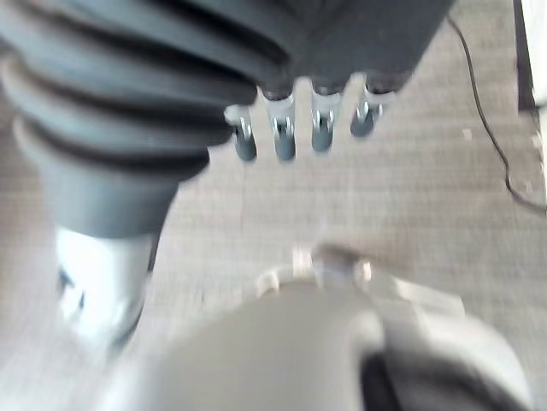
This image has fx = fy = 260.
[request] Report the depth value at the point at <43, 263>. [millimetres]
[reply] 813 mm.
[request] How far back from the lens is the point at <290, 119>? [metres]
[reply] 0.170 m.
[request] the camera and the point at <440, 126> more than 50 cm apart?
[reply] Yes.
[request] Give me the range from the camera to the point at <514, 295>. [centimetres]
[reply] 57.2 cm.
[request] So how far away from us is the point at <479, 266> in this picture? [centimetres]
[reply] 59.5 cm.
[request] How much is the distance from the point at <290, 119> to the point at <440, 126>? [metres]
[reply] 0.684 m.
